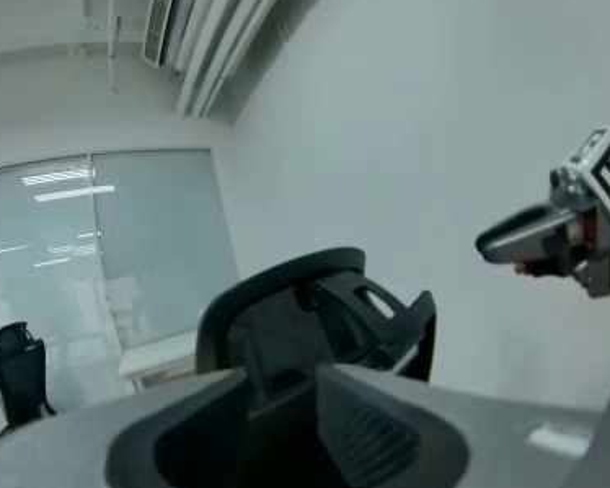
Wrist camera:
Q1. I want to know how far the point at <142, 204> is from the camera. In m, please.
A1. Looks like 1.682m.

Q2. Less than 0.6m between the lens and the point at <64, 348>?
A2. No

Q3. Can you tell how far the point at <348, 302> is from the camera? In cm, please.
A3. The camera is 24.8cm from the point at <348, 302>.

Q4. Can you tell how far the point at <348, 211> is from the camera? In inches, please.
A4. Its depth is about 54.1in.

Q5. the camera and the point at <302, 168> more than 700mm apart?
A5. Yes

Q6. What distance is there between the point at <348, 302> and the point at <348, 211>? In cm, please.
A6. About 116.9cm.

